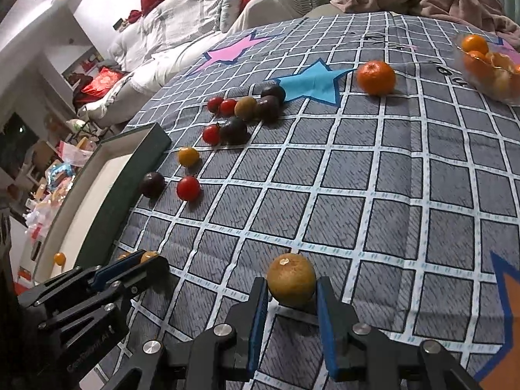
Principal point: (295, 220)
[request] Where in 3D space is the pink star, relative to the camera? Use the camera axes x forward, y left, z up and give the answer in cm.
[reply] (40.7, 13.9, 37.2)
